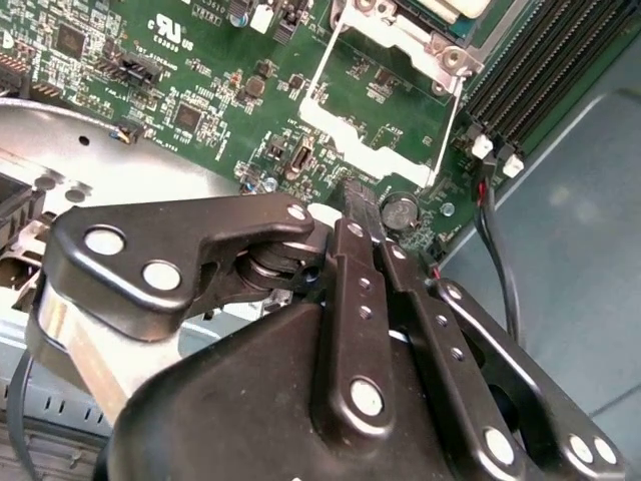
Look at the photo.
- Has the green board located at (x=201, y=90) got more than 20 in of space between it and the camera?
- no
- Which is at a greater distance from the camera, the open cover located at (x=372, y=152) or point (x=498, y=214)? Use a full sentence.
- In terms of distance to the camera, between the open cover located at (x=372, y=152) and point (x=498, y=214) the larger belongs to point (x=498, y=214).
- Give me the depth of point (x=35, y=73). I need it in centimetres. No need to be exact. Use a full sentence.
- From where the picture was taken, point (x=35, y=73) is about 18 cm away.
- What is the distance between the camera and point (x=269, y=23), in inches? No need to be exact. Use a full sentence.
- The distance from the camera to point (x=269, y=23) is 6 in.
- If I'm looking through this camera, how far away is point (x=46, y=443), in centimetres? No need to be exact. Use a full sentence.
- The z-distance from the camera to point (x=46, y=443) is 20 cm.
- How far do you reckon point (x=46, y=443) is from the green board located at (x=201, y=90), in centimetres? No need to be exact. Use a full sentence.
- A string stretched from point (x=46, y=443) to the green board located at (x=201, y=90) would measure 20 cm.
